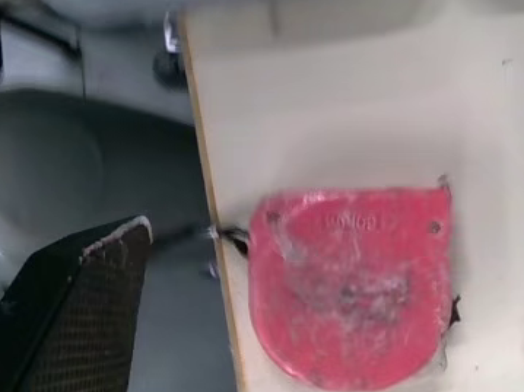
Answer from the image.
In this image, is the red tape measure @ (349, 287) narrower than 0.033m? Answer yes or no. no
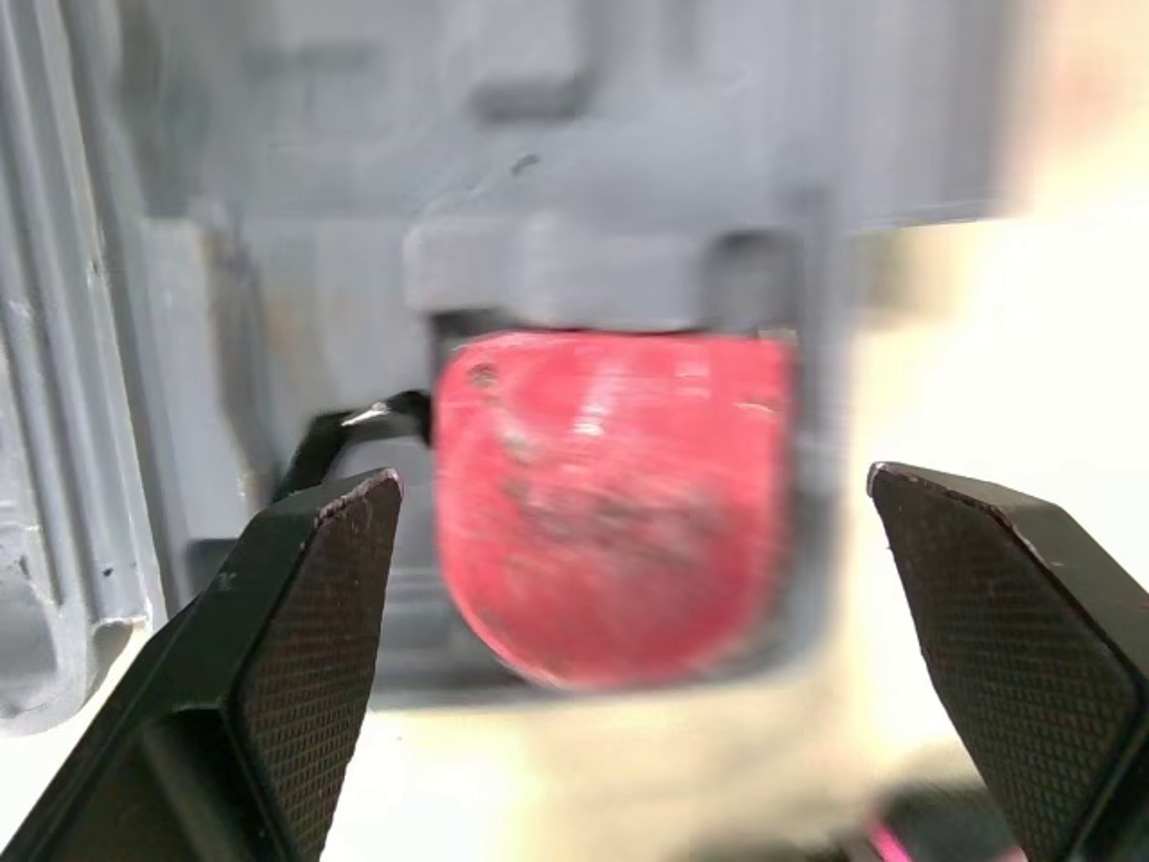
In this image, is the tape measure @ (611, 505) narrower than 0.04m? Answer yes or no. no
